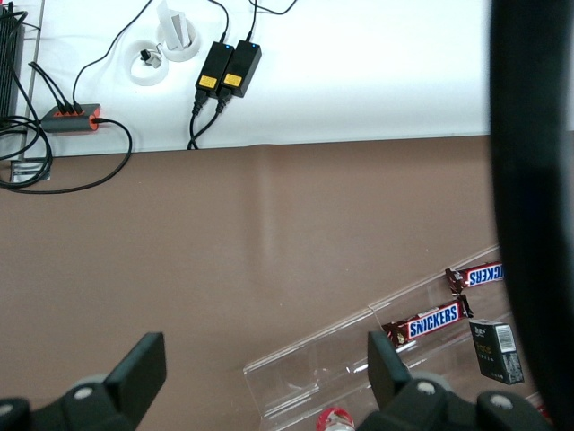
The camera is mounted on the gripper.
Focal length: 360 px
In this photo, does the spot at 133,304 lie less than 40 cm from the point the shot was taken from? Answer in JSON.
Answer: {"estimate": false}
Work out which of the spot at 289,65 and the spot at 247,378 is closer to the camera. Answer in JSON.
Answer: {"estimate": "spot at 247,378"}
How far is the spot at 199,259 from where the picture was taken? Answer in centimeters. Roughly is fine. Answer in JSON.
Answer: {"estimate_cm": 60}
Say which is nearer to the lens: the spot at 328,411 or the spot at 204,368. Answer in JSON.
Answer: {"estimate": "spot at 328,411"}
